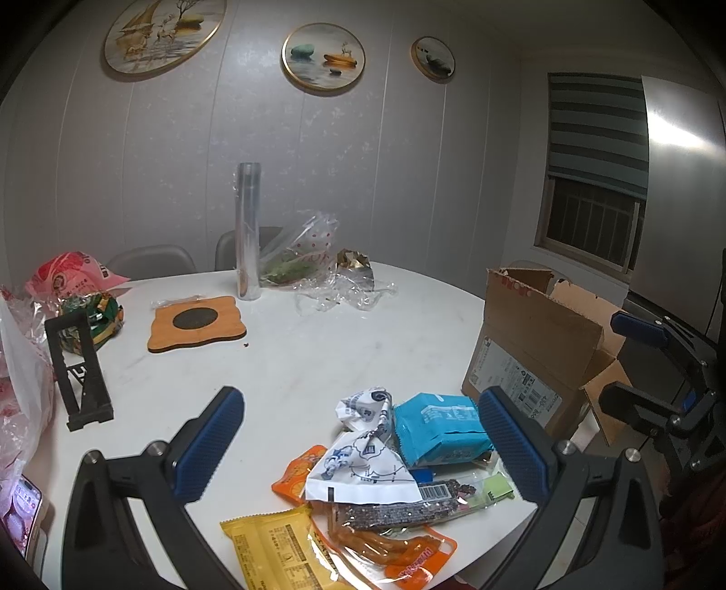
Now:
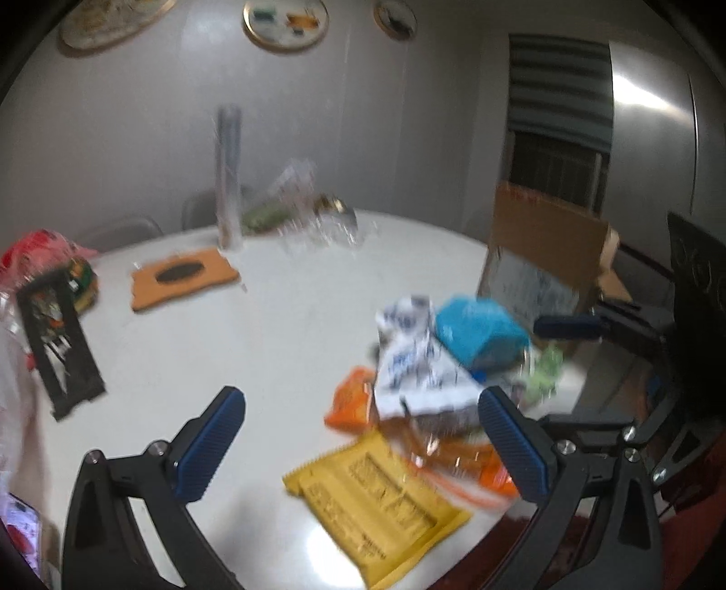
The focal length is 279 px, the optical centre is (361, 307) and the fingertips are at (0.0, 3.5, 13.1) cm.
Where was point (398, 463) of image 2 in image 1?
[311, 538]
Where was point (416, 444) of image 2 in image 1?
[333, 527]
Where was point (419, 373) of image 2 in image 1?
[353, 468]
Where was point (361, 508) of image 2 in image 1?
[268, 563]
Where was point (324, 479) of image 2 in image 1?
[249, 533]
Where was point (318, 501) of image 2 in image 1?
[238, 547]
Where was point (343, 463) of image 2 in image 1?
[268, 526]
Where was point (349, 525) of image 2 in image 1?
[254, 571]
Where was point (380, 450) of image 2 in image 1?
[301, 523]
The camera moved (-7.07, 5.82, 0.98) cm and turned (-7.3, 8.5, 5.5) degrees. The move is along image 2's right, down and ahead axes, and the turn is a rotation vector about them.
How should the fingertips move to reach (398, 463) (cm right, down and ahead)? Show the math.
Match in image 1: (311, 538)
Lens distortion: too large to triangulate
Depth by eye ≈ 16.2 cm
Right of the camera ≈ 2.4 cm
Down from the camera ≈ 10.3 cm
From the fingertips = (right, down, depth) - fingertips = (2.4, 10.3, 16.2) - (0.0, 3.5, 13.1) = (2.4, 6.8, 3.1) cm
Is that point where the fingertips would close? no
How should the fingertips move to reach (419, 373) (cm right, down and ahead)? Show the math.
Match in image 1: (353, 468)
Lens distortion: large, but it mostly cancels out here
Without the rotation = (353, 468) rotated by (7.3, -8.5, -5.5) degrees = (326, 427)
Disparity in x = 326 - 419 = -93 px
Pixels from centre = 326 - 361 = -35 px
Depth = (focal length · move right - pixels from centre · move ahead) / disparity = (279 · (-7.07) - (-35) · 0.98) / (-93) = (-1972.53 - (-34.3)) / (-93) = -1938.23 / (-93) = 20.8 cm
Right of the camera ≈ 4.5 cm
Down from the camera ≈ 5.2 cm
From the fingertips = (right, down, depth) - fingertips = (4.5, 5.2, 20.8) - (0.0, 3.5, 13.1) = (4.5, 1.7, 7.7) cm
Is that point where the fingertips would close? no
